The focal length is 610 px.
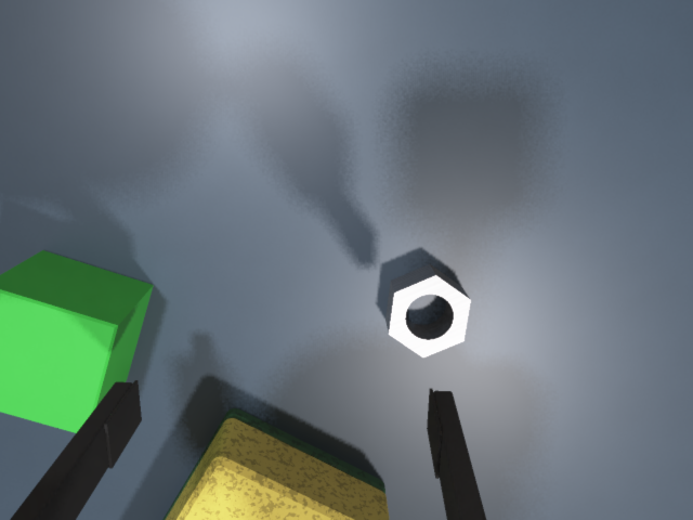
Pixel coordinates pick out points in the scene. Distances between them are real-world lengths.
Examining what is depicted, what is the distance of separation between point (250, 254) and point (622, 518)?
182mm

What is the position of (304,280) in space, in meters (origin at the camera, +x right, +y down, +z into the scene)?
(-0.015, 0.007, 0.215)

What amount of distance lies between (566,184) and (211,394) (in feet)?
0.48

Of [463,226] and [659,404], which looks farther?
[659,404]

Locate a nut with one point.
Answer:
[434,330]

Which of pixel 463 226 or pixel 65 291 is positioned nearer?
pixel 65 291

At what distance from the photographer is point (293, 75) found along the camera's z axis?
0.20 meters

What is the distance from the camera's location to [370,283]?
216mm

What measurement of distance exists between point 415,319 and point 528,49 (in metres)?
0.10

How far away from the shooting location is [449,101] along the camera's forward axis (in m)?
0.20

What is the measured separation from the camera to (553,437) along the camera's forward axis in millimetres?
235

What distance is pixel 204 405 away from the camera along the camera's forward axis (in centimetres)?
22.8

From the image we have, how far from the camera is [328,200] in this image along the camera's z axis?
20.8 centimetres

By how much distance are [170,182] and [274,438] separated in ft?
0.32

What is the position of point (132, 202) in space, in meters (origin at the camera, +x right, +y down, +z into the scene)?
(-0.072, -0.019, 0.206)

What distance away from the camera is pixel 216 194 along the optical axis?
0.21 metres

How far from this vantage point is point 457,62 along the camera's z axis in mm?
197

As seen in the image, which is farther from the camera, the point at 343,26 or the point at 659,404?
the point at 659,404

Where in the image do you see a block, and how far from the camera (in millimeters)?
(65, 337), 178 millimeters
